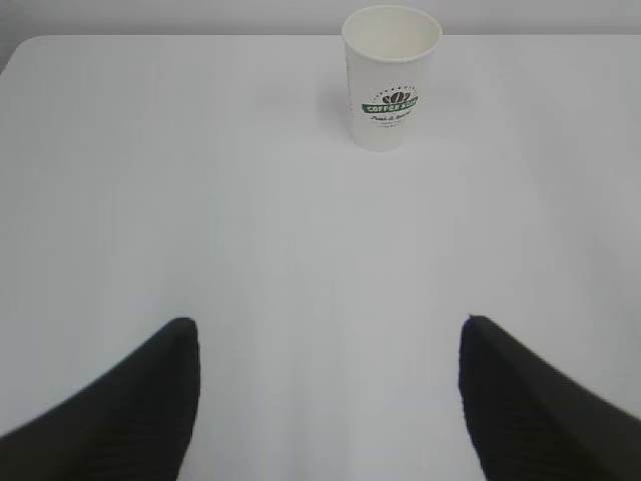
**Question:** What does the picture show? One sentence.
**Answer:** The picture shows a white coffee cup on an otherwise bare white surface, with two black gripper fingers in the foreground.

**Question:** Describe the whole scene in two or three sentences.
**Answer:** A white paper cup with a dark coffee logo stands near the far edge of a plain white surface. Two dark gripper fingers reach in from the bottom corners of the view. The rest of the surface is empty.

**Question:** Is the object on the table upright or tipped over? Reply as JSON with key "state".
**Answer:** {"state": "upright"}

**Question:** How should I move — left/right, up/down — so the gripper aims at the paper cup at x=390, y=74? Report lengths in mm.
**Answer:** 56mm to the right / 40mm up.

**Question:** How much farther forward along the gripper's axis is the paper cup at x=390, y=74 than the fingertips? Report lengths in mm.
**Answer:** Approximately 354mm.

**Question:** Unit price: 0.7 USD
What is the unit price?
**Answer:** The unit price is 0.7 USD.

